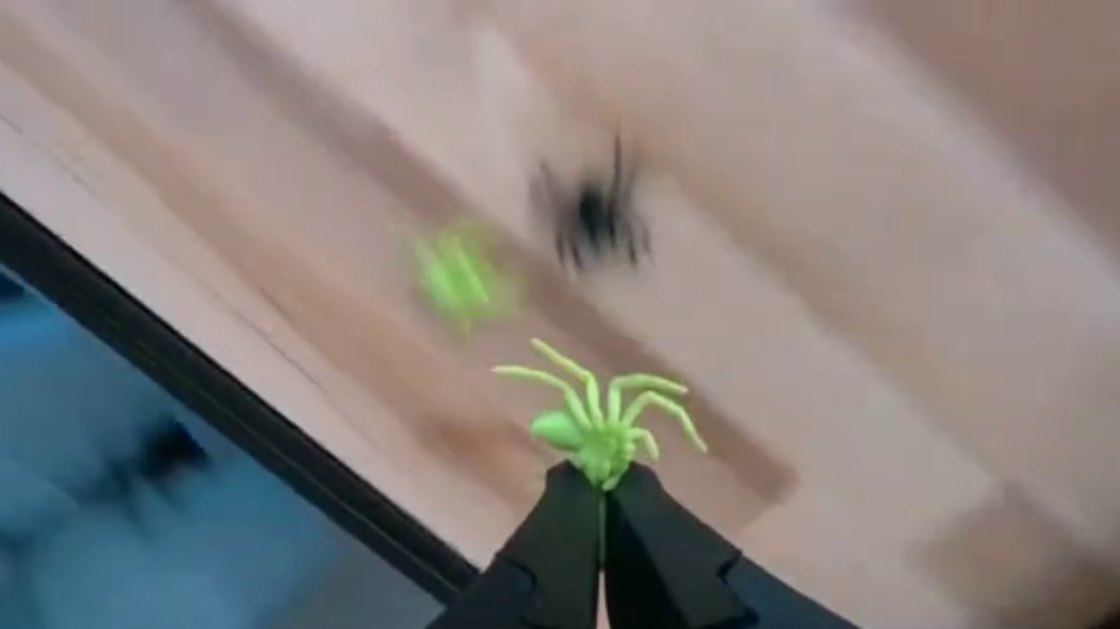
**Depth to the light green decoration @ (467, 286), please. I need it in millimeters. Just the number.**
192

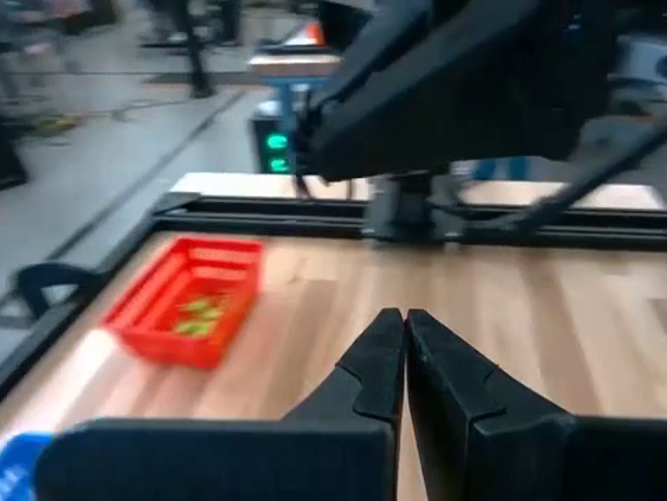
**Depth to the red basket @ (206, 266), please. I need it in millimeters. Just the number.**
539

